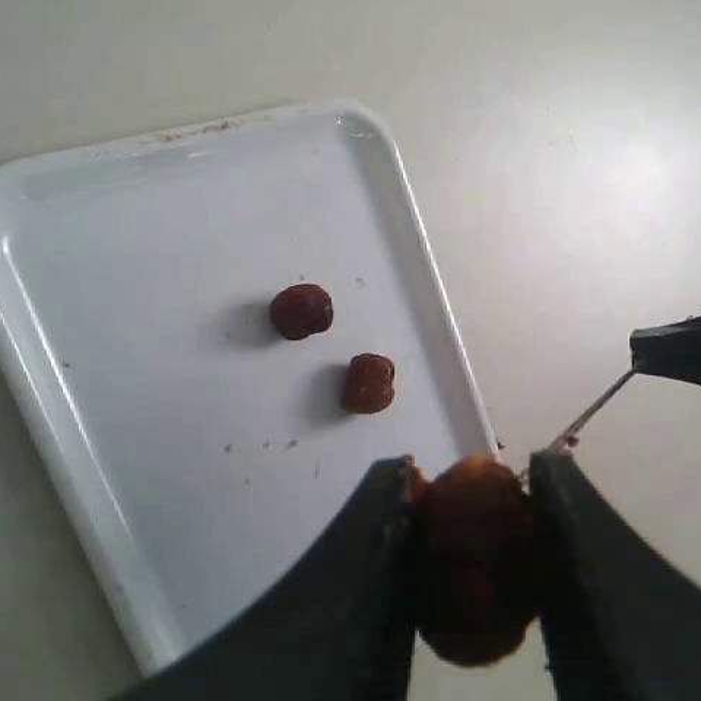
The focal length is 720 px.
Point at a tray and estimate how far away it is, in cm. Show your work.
Position in the image: (197, 444)
Edge pixels: (33, 433), (444, 293)
Size in pixels = sqrt((444 - 33)^2 + (433 - 293)^2) = 434 px
Real size ≈ 19.9 cm
Depth = focal length * real size / size in pixels = 720 * 19.9 / 434 = 33.0 cm
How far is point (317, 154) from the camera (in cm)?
35.0
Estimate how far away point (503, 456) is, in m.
0.415
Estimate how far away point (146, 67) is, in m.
0.304
